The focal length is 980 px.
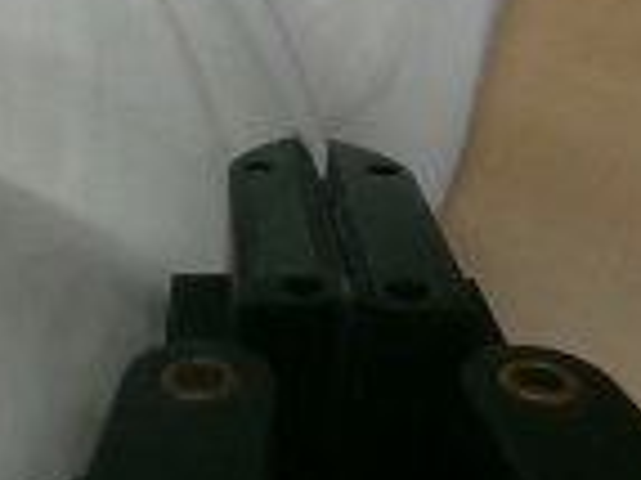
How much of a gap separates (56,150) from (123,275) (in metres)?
0.018

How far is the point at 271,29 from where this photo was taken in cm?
11.4

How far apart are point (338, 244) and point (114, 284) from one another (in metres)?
0.029

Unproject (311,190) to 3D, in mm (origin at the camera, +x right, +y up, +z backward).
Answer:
(-1, 5, -94)

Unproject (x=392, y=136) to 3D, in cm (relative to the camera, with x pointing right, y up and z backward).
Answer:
(0.8, 1.2, -11.2)

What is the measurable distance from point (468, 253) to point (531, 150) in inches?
0.69

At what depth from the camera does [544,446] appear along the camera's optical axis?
66mm

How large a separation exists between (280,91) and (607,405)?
0.056 metres

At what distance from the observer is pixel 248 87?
4.41 inches

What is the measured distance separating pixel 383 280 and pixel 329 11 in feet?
0.174

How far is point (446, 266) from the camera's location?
82 mm

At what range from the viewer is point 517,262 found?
121mm

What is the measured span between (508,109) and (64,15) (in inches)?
2.26

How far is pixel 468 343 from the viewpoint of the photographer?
0.077 meters

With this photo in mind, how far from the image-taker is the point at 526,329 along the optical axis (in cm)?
11.8

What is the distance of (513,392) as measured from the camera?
0.232ft

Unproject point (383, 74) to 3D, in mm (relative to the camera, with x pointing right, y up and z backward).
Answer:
(7, 20, -116)

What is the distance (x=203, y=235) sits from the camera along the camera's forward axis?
106mm
